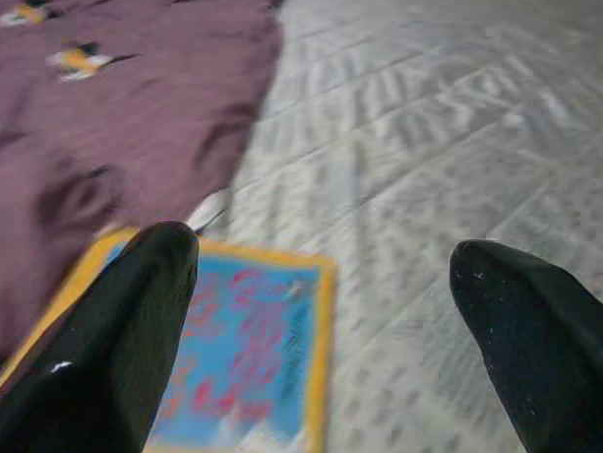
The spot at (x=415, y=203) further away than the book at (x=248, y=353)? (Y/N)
Y.

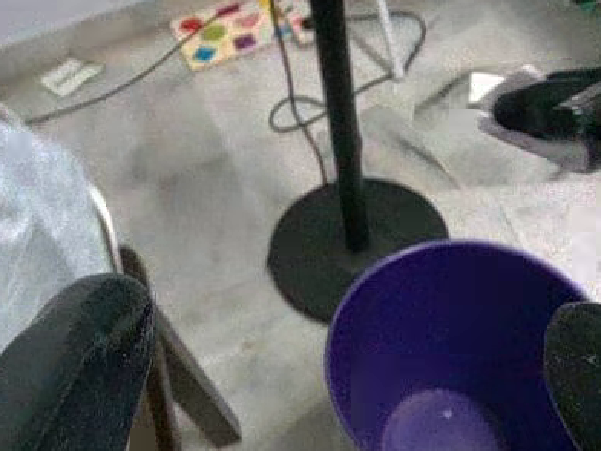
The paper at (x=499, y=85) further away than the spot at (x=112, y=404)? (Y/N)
Y.

